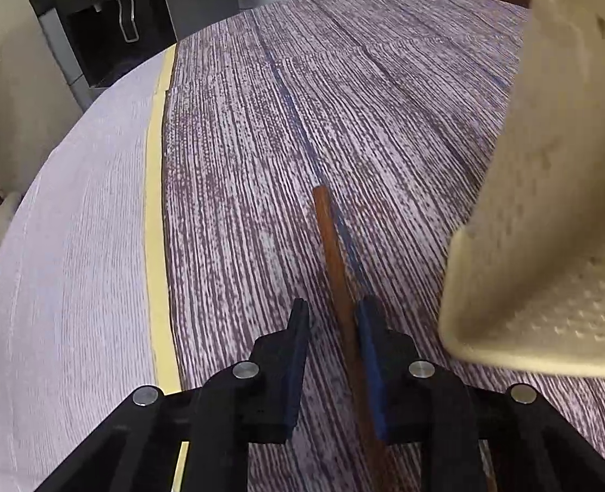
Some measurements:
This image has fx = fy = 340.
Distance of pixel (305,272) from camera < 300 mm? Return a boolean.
True
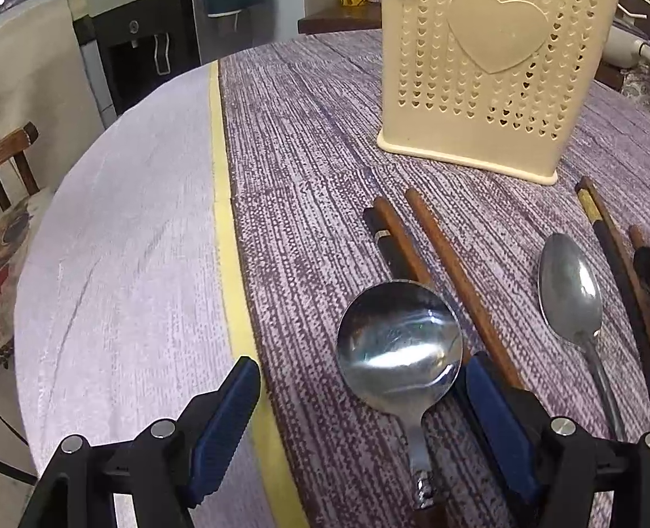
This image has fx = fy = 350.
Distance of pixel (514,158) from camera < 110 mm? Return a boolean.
False
